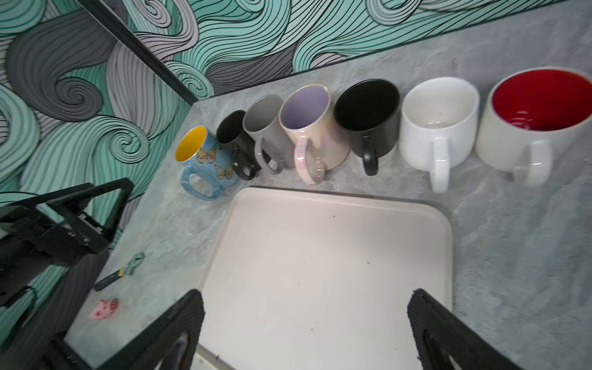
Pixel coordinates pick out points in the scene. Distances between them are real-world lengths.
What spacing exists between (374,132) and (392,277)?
0.177 m

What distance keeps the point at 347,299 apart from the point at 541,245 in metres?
0.223

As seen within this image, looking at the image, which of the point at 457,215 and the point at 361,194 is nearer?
the point at 457,215

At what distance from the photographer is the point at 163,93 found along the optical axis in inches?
29.27

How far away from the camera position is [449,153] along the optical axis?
0.797 ft

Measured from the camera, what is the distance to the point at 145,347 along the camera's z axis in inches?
2.47

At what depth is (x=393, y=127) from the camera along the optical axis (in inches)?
10.92

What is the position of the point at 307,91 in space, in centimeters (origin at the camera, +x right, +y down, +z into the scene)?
(1.0, -13.9, 33.9)

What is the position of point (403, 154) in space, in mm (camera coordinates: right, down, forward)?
(151, -39, 307)

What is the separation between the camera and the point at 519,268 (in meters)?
0.227

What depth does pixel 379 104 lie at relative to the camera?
0.316 metres

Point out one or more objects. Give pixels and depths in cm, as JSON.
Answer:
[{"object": "pink toy", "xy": [104, 309], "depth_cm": 44.8}]

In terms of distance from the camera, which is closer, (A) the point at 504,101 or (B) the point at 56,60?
(A) the point at 504,101

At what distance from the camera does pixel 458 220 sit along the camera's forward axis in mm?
268

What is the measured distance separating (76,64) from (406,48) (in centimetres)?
82.9

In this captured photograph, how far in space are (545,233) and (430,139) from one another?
0.155 meters

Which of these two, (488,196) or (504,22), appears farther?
(504,22)

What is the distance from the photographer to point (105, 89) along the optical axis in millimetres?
602
